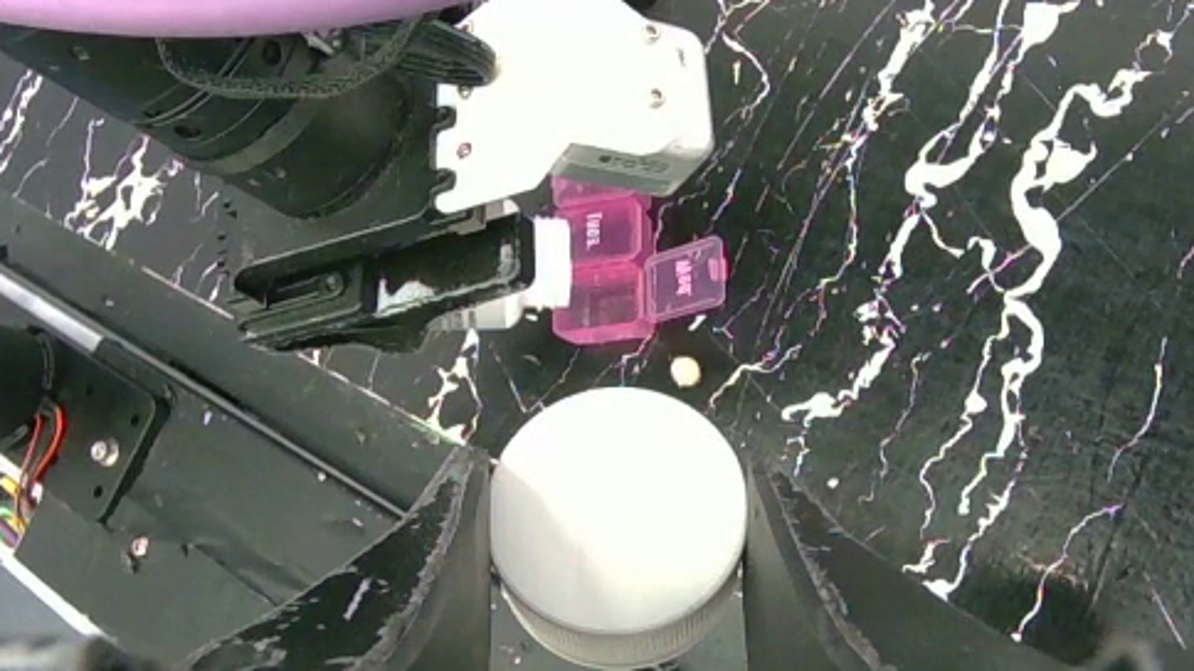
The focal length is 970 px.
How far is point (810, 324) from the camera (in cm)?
38.3
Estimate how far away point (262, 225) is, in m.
0.284
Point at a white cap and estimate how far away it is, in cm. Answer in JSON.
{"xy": [620, 502], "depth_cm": 13.5}
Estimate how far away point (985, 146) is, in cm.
37.5
